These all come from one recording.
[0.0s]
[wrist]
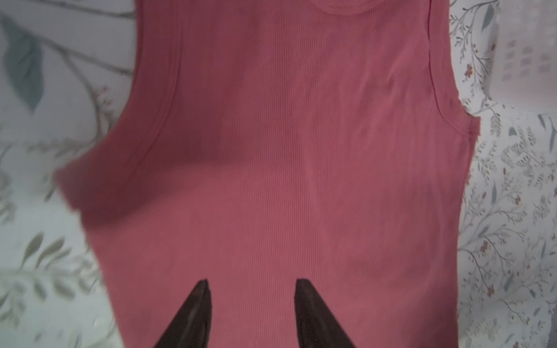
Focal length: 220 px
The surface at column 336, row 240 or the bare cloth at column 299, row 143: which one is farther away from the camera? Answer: the surface at column 336, row 240
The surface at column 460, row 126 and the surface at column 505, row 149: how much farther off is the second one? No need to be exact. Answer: roughly 5 cm
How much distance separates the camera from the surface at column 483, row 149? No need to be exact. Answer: roughly 29 cm
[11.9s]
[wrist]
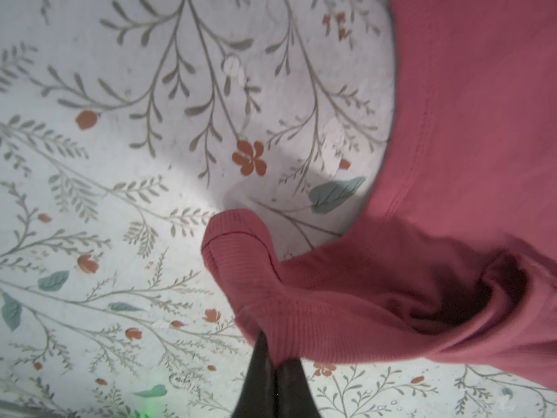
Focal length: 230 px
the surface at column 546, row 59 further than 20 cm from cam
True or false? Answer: false
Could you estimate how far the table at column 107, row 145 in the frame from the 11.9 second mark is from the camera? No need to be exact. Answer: roughly 12 cm
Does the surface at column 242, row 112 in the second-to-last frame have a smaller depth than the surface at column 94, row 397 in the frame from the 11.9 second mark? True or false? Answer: true
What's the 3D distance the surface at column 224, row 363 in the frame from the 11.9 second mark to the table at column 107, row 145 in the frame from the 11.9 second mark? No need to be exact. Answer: roughly 16 cm
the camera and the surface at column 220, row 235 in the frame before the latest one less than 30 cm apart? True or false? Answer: true
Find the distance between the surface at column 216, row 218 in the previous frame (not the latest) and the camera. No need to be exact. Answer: roughly 15 cm
